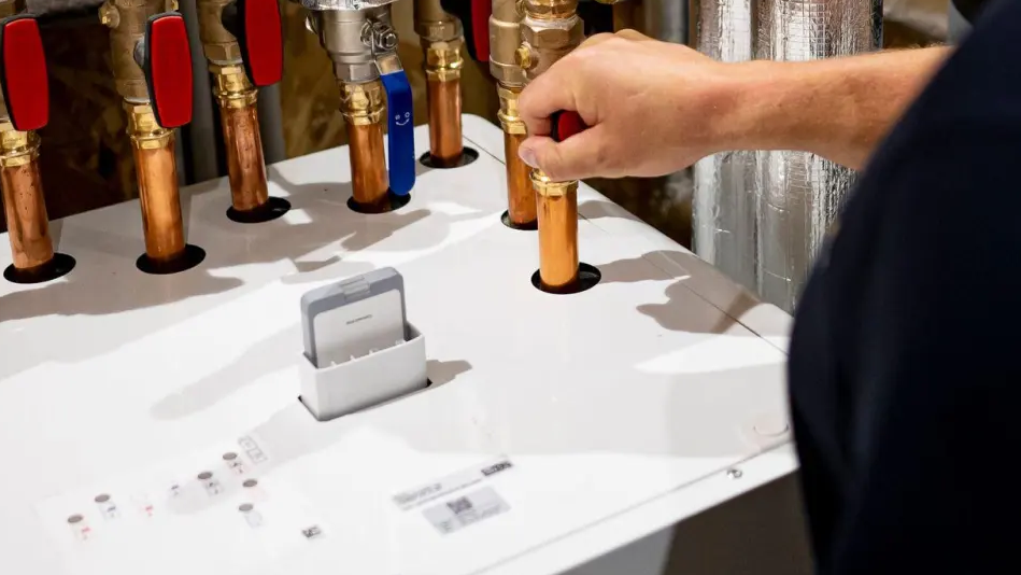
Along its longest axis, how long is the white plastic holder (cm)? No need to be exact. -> 8 centimeters
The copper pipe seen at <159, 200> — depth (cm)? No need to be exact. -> 156 centimeters
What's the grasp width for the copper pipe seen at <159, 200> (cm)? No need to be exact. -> 3 centimeters
